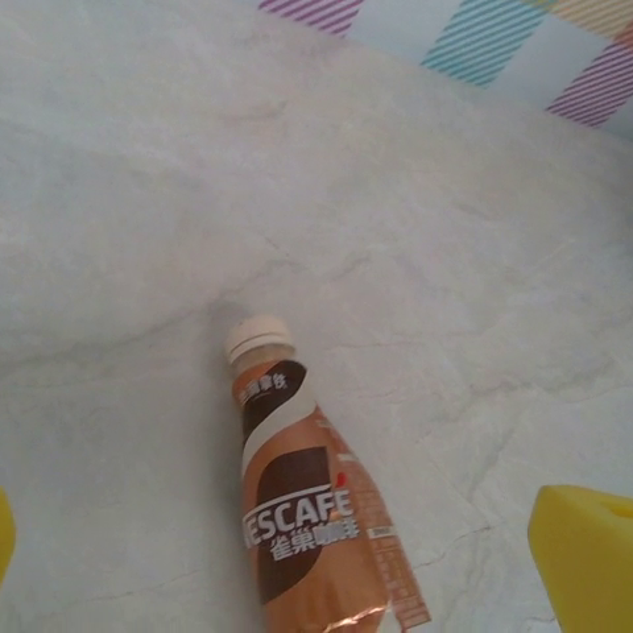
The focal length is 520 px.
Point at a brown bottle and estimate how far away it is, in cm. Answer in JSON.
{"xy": [331, 567], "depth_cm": 18.1}
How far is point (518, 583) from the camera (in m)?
0.27
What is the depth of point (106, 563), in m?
0.20
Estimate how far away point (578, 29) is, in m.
0.50
